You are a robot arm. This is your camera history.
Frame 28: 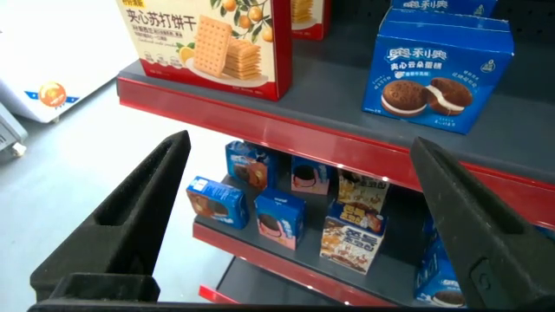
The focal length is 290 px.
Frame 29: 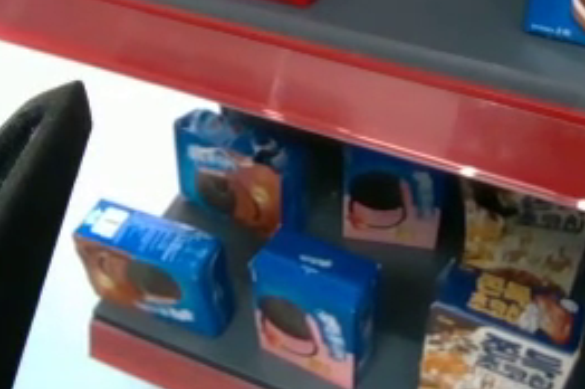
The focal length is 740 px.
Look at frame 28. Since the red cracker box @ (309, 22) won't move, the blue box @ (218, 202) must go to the right in the image to meet it.
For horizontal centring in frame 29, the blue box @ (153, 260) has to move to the right.
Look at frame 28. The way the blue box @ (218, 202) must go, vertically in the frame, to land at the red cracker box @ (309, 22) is up.
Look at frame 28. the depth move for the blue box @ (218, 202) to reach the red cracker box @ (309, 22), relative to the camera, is closer
